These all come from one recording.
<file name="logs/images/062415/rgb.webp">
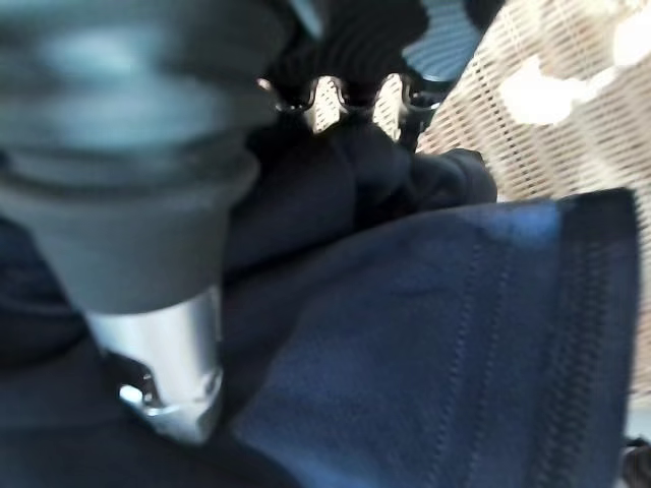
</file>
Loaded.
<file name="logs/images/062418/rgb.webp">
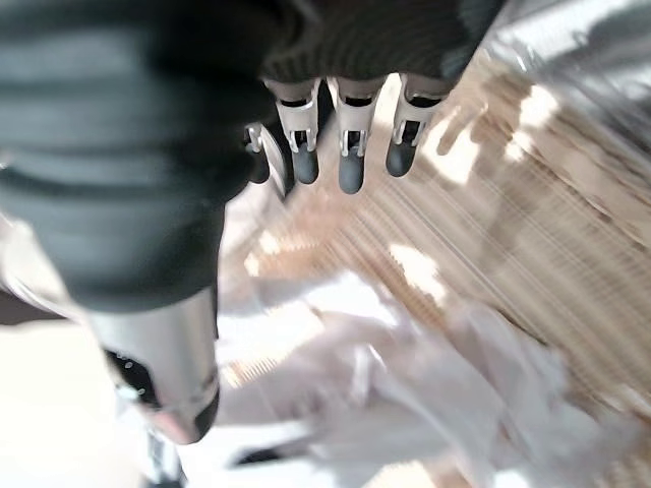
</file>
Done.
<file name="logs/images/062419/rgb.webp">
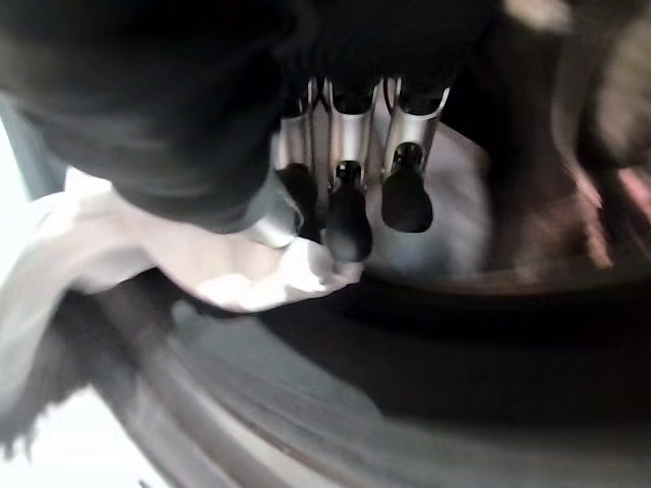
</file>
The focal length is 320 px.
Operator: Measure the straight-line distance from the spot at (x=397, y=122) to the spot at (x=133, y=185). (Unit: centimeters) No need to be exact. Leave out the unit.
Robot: 8
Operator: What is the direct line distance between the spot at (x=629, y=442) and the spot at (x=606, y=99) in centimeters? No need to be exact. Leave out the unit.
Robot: 13
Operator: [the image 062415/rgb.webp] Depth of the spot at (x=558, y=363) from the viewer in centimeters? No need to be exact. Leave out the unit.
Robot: 6
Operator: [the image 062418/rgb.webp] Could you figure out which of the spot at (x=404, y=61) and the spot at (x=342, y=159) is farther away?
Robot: spot at (x=342, y=159)
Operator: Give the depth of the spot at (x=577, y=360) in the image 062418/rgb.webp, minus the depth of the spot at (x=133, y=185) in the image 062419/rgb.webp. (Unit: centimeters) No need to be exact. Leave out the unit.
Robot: 17
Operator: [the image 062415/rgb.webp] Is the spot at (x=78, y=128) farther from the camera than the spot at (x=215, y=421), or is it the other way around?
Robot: spot at (x=215, y=421)
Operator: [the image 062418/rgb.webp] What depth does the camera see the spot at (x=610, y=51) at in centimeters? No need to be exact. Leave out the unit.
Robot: 20
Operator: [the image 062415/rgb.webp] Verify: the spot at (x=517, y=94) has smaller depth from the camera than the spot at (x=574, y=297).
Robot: No.
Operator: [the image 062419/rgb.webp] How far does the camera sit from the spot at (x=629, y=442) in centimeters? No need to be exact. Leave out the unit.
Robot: 11
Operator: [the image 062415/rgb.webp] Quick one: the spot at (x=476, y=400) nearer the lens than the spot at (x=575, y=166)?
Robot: Yes.
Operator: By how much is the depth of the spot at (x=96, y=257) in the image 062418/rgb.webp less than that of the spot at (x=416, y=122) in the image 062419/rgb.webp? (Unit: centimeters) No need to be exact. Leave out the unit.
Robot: 4
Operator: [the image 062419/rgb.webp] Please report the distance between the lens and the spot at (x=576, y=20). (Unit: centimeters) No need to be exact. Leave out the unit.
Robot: 13
